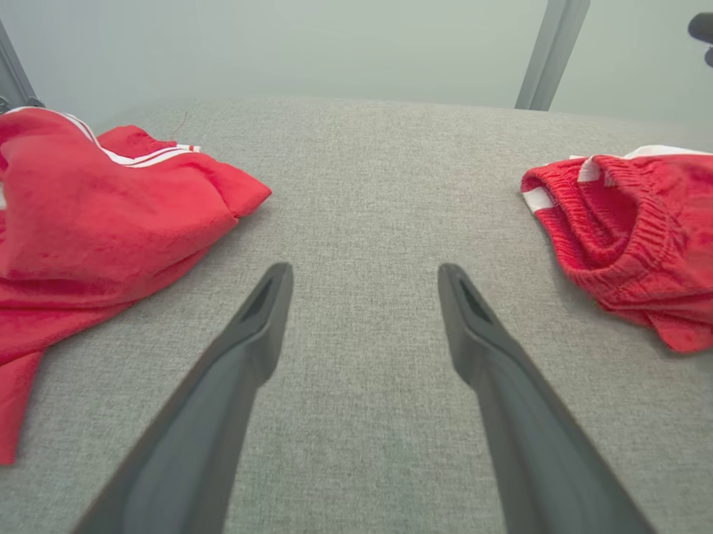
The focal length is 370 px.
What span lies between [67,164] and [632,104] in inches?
35.83

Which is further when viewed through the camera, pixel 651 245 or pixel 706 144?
pixel 706 144

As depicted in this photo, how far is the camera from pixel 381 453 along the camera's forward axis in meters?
0.152

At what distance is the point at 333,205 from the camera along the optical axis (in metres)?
0.250

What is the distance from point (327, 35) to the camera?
0.619 m

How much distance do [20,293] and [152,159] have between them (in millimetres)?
109

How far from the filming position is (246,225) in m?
0.234

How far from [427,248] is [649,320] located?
12.3 cm

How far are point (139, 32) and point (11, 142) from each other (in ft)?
2.006

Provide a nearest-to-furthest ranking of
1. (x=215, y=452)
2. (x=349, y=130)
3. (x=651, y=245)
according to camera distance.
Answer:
1. (x=215, y=452)
2. (x=651, y=245)
3. (x=349, y=130)

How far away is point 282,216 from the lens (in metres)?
0.241

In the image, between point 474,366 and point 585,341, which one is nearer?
point 474,366

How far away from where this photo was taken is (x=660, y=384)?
0.173 meters

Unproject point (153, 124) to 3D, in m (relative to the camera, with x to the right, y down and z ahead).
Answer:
(-0.201, -0.142, 0.349)

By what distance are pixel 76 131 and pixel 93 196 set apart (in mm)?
54

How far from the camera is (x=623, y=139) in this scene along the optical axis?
0.352 m

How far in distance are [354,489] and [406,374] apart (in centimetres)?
5.3

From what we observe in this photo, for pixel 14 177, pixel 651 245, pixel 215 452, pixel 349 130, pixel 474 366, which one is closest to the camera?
pixel 215 452

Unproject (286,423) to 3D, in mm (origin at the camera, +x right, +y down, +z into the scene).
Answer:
(-30, 67, 157)

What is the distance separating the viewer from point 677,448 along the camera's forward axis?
0.156 metres

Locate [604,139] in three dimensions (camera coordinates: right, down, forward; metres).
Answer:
(0.245, -0.126, 0.349)

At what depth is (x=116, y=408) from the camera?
0.158m

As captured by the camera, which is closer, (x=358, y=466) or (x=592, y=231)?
(x=358, y=466)
